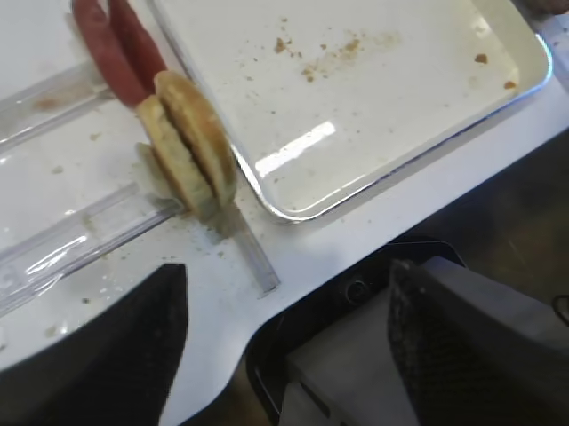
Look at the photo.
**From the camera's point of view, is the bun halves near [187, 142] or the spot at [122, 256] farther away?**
The spot at [122, 256]

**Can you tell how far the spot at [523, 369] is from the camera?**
6.6 cm

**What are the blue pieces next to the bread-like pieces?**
They're red, not blue.

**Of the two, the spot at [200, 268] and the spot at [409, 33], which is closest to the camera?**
The spot at [200, 268]

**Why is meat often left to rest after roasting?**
So it keeps more of its juices.

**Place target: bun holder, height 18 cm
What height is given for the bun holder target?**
The height given is 18 cm.

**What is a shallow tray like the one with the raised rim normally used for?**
It is normally used for holding, carrying or serving food and other items.

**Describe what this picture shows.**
A pale work surface holds a shallow tray with brown crumbs, tan bread-like pieces beside red pieces, and clear strips, with a grey object and black parts below.

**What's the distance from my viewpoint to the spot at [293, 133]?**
33.5 cm

